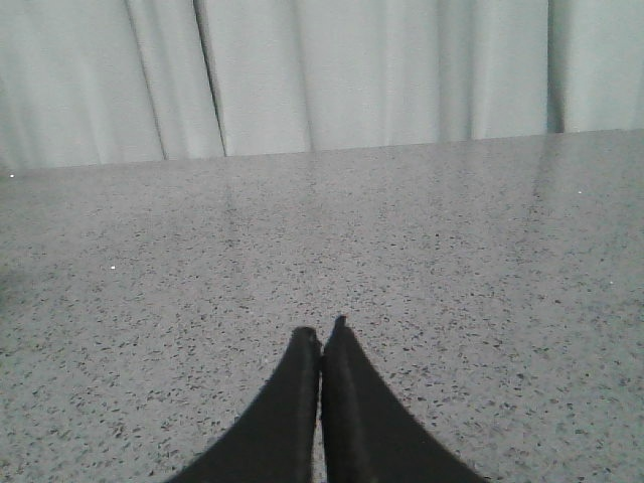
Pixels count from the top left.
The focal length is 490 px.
Along the camera's viewing axis, the surface at x=281, y=400 is 8.1 cm out.
Along the camera's viewing axis, the surface at x=501, y=212 is 40.6 cm out.
The camera is separated from the surface at x=637, y=447 by 19.2 cm.
The scene depth at the surface at x=181, y=295 is 31.3 cm.
